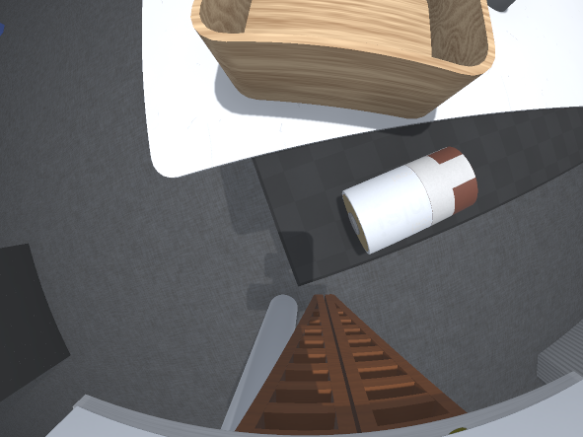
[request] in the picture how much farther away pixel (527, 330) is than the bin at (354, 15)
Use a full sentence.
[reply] Subtracting the depth of the bin at (354, 15) from that of pixel (527, 330) gives 69 cm.
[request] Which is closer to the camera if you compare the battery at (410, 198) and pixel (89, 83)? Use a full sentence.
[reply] In the depth comparison of the battery at (410, 198) and pixel (89, 83), the closer one is the battery at (410, 198).
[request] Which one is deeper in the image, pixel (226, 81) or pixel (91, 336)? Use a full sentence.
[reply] Of pixel (91, 336) and pixel (226, 81), the more remote from the camera is pixel (91, 336).
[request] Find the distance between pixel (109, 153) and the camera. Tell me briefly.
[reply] Pixel (109, 153) lies at roughly 89 cm from the camera.
